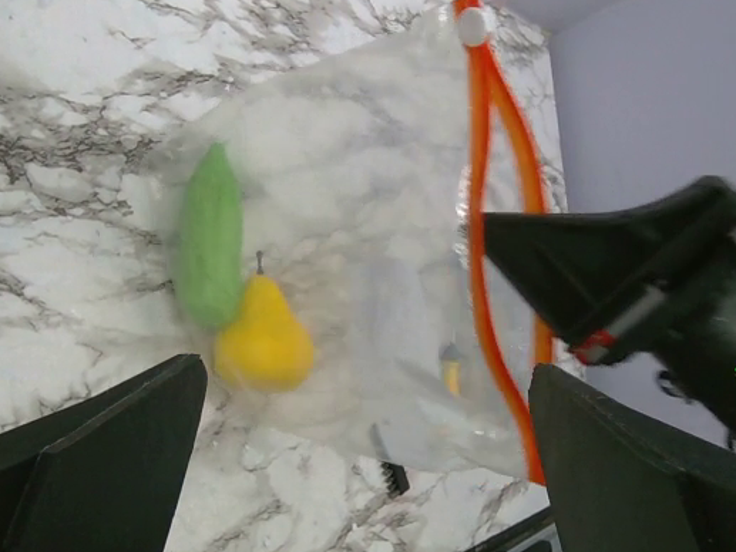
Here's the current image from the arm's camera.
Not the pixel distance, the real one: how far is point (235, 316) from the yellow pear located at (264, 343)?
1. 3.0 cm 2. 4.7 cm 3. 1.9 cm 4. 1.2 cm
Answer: 1
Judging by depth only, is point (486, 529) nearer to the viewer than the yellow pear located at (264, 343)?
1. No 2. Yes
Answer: 1
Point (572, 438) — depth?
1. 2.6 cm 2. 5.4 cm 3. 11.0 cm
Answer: 3
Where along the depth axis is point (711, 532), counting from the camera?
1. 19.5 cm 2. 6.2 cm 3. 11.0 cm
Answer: 2
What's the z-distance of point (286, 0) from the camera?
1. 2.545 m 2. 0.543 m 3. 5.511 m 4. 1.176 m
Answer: 2
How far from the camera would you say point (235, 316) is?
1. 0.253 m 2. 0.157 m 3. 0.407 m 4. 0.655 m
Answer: 3
